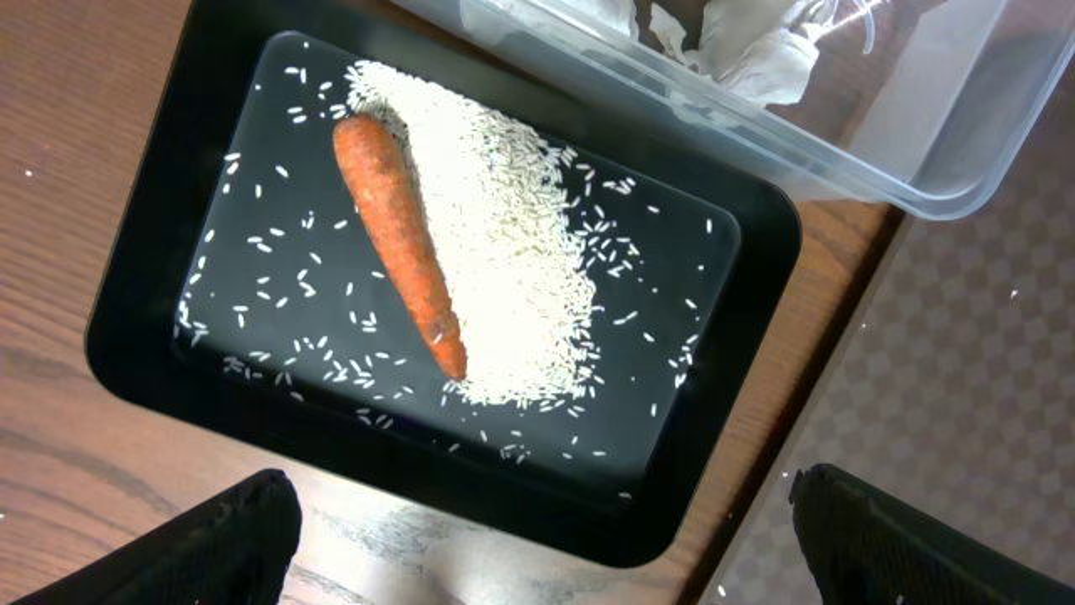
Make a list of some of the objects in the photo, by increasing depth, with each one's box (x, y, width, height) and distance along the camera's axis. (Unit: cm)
- clear plastic container: [393, 0, 682, 220]; 21.8 cm
- white crumpled tissue: [650, 0, 185, 108]; 22.6 cm
- orange carrot: [334, 114, 133, 266]; 23.6 cm
- black tray: [87, 0, 714, 566]; 25.7 cm
- white rice: [348, 62, 248, 345]; 26.6 cm

